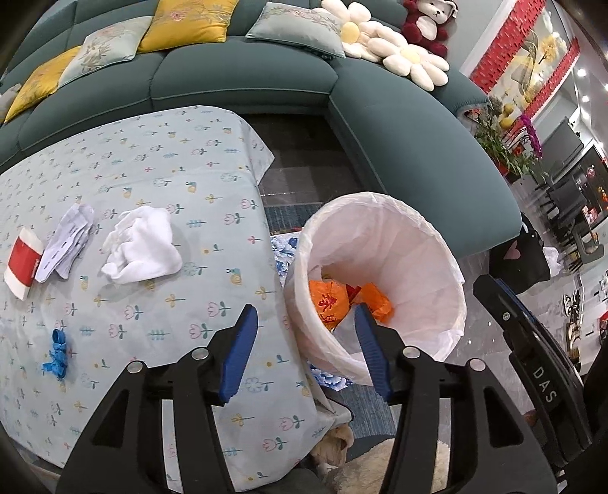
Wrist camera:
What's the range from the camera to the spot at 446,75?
Approximately 90.3 cm.
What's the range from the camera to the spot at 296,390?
Approximately 19.9 cm.
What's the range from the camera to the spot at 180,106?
Approximately 62.0 cm.
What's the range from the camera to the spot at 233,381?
Approximately 7.4 cm.
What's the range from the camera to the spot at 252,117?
Approximately 104.2 cm.
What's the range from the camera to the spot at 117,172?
Approximately 25.5 cm.
